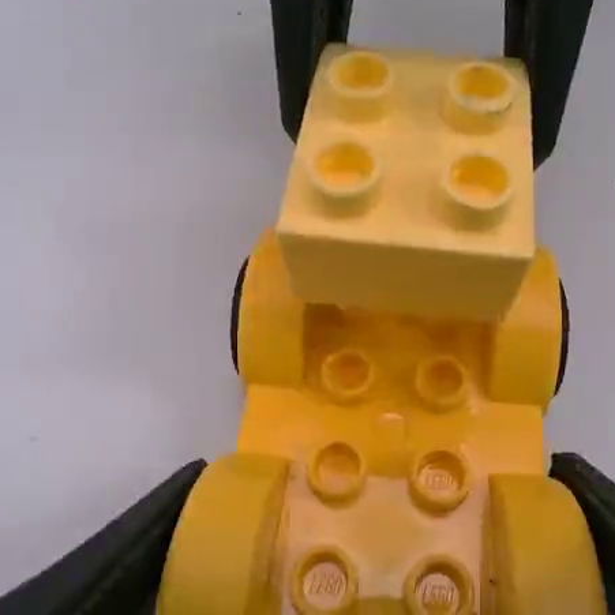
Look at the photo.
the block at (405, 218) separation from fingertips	5 centimeters.
